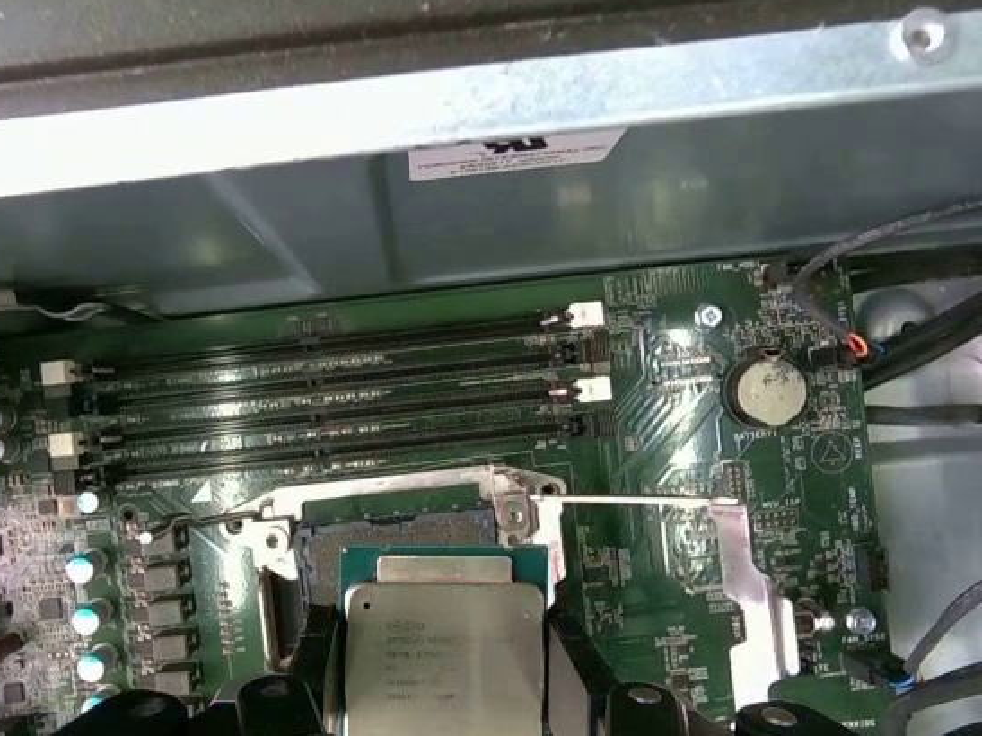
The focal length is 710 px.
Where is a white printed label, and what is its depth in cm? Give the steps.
Position in the image: (420, 164)
Endpoints: (410, 165), (614, 144)
Size in pixels = √((614 - 410)² + (165 - 144)²) = 205 px
Physical size ≈ 3.0 cm
Distance = focal length × physical size / size in pixels = 710 × 3.0 / 205 = 10.4 cm
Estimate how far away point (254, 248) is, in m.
0.15
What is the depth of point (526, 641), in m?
0.15
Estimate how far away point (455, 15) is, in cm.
6.2
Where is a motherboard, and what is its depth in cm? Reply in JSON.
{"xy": [122, 508], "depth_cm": 21.6}
